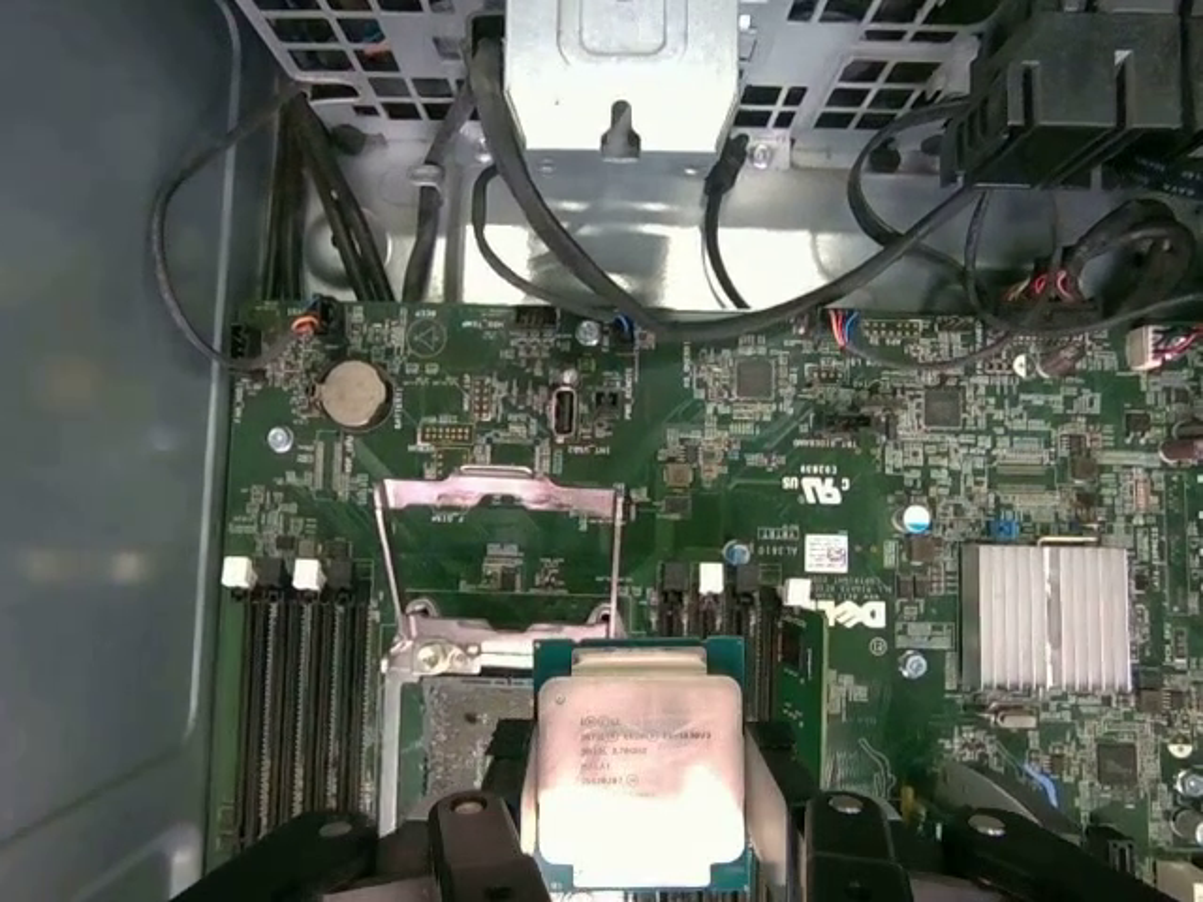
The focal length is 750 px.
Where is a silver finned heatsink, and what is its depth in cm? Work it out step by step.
Position in the image: (1047, 619)
Endpoints: (961, 619), (1128, 619)
Size in pixels = 1128 - 961 = 167 px
Physical size ~ 4.7 cm
Distance from the camera = focal length * physical size / size in pixels = 750 * 4.7 / 167 = 21.1 cm
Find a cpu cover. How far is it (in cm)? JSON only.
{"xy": [423, 493], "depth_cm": 22.8}
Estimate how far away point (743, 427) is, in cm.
22.9
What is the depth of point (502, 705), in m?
0.219
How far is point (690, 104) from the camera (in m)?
0.152
